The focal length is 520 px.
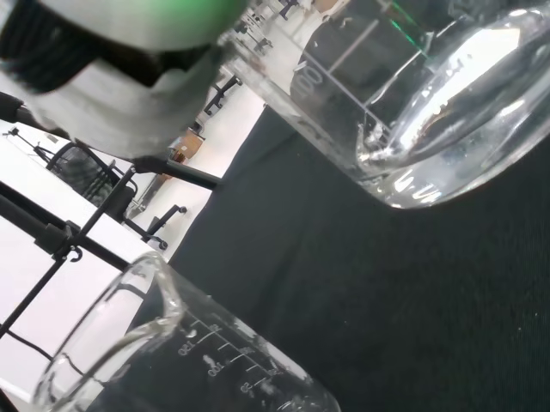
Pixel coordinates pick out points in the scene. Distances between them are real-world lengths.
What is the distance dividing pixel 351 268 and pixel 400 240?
3.1 centimetres

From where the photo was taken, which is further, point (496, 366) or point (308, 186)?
point (308, 186)

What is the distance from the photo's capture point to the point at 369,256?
27.1 centimetres

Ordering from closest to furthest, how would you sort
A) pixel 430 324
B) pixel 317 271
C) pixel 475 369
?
1. pixel 475 369
2. pixel 430 324
3. pixel 317 271

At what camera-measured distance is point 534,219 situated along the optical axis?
20.3 centimetres

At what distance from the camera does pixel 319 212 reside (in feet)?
1.168

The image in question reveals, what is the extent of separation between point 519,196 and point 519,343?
7.1cm

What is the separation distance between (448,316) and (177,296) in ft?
0.341

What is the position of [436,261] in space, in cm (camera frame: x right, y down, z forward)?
(6.9, 2.4, 22.8)

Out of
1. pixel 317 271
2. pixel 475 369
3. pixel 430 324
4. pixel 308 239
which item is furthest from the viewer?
pixel 308 239

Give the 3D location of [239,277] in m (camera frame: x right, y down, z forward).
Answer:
(-0.028, 0.052, 0.385)

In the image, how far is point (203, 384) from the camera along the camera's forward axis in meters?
0.169

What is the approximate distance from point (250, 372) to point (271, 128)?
1.530 ft

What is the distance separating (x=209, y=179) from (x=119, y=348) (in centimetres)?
50.0

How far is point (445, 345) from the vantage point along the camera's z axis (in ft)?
0.633

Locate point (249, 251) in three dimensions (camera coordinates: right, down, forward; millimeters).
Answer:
(-21, 35, 403)

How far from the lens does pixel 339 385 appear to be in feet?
0.726

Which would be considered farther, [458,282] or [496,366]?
[458,282]

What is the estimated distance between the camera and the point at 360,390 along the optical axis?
0.210m

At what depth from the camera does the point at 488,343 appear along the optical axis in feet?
0.589

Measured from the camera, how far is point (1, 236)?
1.204m

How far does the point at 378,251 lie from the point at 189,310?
12.8 centimetres

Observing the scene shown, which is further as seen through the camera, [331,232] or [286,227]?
[286,227]
